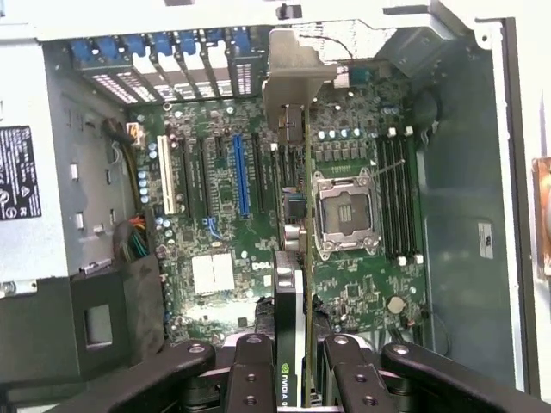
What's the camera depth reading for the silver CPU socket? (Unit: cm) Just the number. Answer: 39.4
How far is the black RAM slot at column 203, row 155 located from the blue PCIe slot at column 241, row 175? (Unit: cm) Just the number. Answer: 4.8
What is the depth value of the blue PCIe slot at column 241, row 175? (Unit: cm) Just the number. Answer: 38.0
